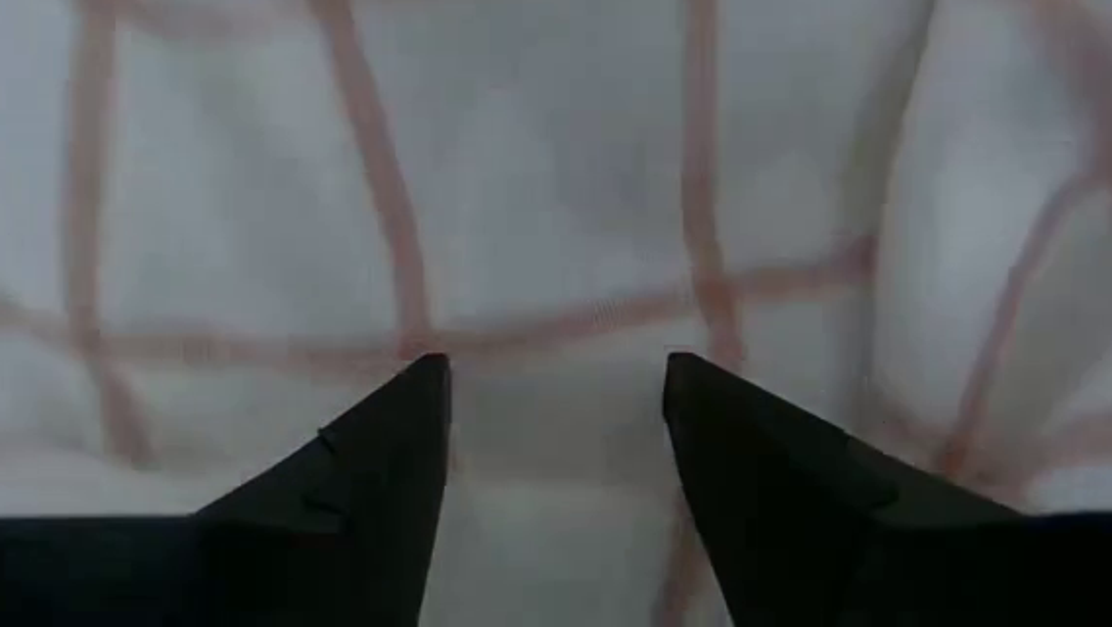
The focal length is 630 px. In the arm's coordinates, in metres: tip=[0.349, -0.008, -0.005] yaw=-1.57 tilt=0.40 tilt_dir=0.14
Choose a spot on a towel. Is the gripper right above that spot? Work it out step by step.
Towel: at (547, 343)
Going straight down, the gripper lands at: (560, 378)
Gap right in the image: about -0.002 m
Gap up in the image: about 0.007 m
Image right, in the arm's axes = (cos(yaw), sin(yaw)) = (cos(-1.57), sin(-1.57)) = (0.001, -1.000)
Image up, in the arm's axes = (-sin(yaw), cos(yaw)) = (1.000, 0.001)
Move = gap right * image right + gap up * image up = -0.002 * (0.001, -1.000) + 0.007 * (1.000, 0.001) = (0.007, 0.002) m
New position = tip + move = (0.349, -0.008) + (0.007, 0.002) = (0.356, -0.006) m
Distance to move = sqrt(0.007^2 + 0.002^2) = 0.007 m
Lined up (within 0.02 m)? 0.007 < 0.02, so yes
